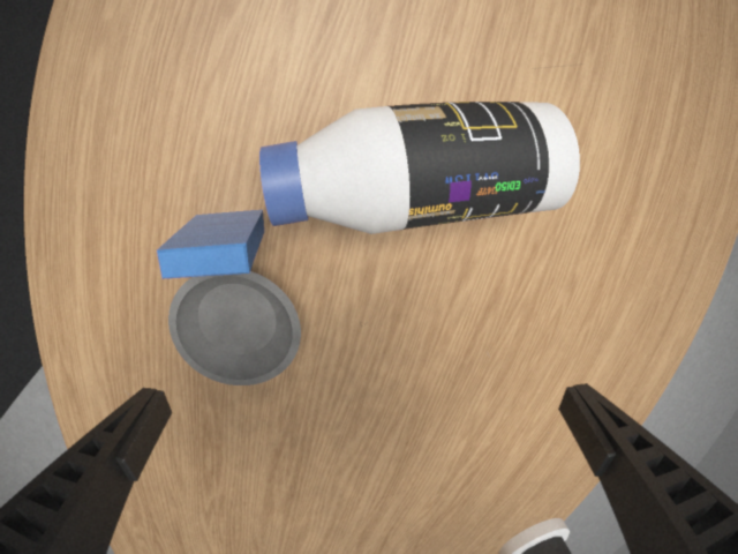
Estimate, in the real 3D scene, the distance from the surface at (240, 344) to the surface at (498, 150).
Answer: 14.6 cm
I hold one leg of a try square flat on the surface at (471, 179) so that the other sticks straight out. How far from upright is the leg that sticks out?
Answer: 8°
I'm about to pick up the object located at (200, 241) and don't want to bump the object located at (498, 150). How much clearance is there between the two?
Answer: 0.7 cm
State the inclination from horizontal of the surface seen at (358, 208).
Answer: 36°
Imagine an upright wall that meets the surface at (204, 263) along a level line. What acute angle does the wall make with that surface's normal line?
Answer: 0°
